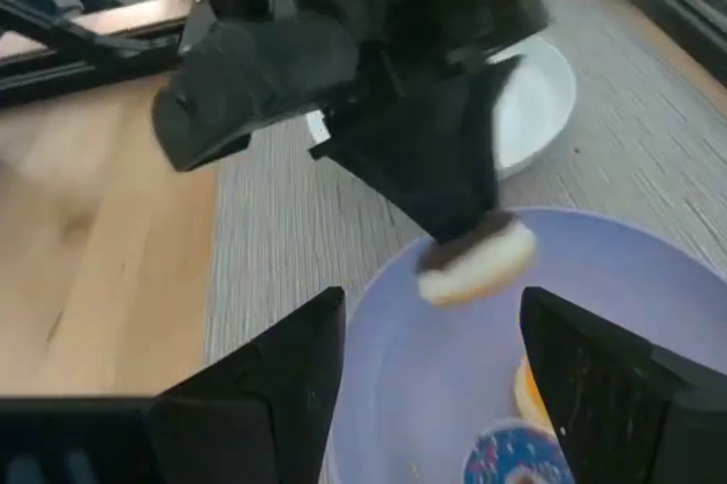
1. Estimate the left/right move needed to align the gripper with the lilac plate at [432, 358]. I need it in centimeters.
1.3 centimeters right
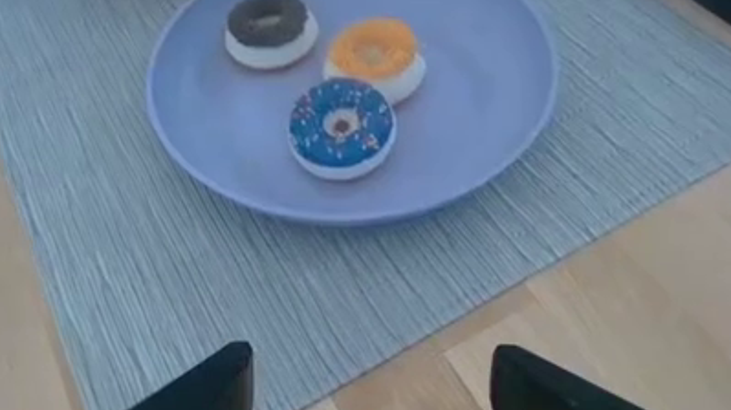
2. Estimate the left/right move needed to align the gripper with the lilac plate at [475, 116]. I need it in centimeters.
6.5 centimeters right
